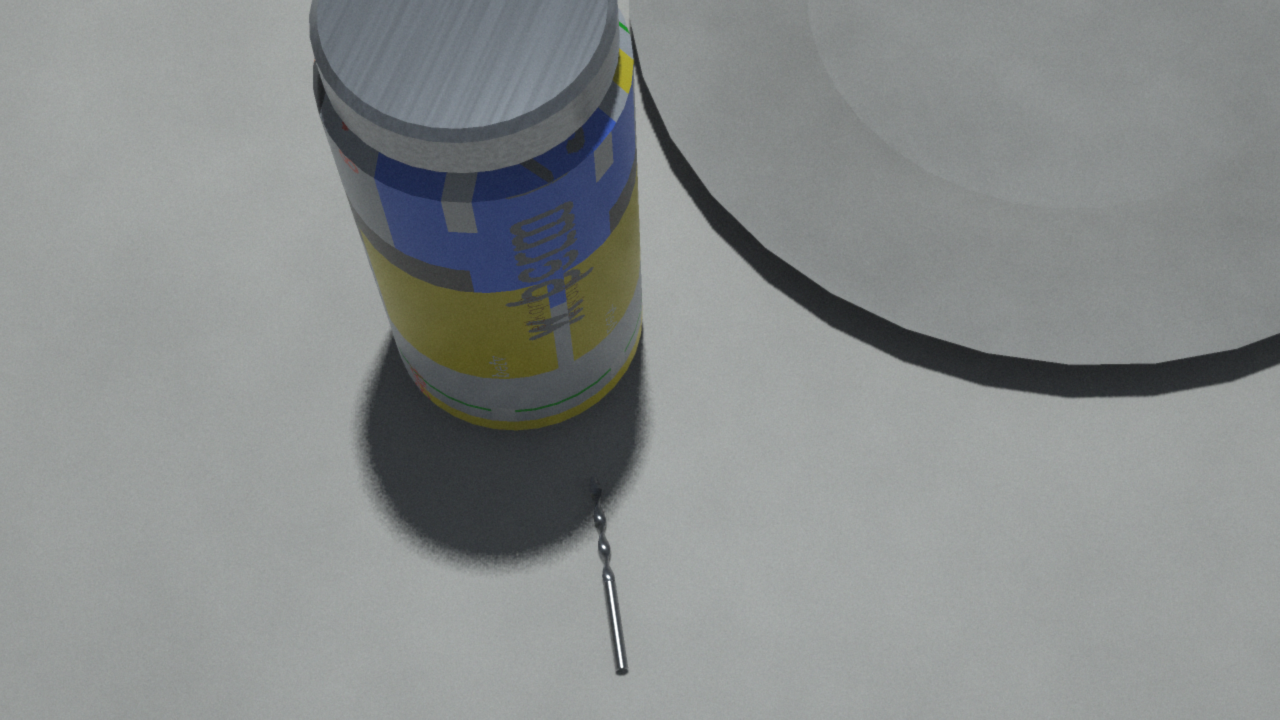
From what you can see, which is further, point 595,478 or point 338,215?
point 338,215

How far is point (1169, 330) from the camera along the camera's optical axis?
1.480 ft

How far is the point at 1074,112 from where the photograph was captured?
49.2 centimetres

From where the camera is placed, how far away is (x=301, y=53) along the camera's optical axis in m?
0.511

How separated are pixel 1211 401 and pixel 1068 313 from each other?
46 millimetres

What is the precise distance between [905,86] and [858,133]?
0.023 metres

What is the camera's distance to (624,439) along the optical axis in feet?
1.493

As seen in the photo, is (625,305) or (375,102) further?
(625,305)

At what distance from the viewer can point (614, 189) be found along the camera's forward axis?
371 millimetres

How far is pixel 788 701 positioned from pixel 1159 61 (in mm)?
221

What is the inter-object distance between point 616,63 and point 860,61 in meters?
0.171

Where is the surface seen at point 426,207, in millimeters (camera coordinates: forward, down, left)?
(348, -31, 44)

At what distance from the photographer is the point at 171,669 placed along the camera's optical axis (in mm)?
430

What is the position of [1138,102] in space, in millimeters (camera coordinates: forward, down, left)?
(493, -75, -145)

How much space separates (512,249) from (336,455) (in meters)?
0.117

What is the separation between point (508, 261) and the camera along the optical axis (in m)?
0.367

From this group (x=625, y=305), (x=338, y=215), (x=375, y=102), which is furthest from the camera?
(x=338, y=215)

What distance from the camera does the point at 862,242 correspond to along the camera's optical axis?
1.528 feet

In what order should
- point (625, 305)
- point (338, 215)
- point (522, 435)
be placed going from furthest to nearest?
point (338, 215) → point (522, 435) → point (625, 305)

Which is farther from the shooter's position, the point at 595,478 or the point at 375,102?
the point at 595,478

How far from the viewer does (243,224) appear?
48.6cm

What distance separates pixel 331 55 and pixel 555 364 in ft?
0.365

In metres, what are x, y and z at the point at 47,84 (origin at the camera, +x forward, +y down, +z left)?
(0.508, -0.082, 0.177)
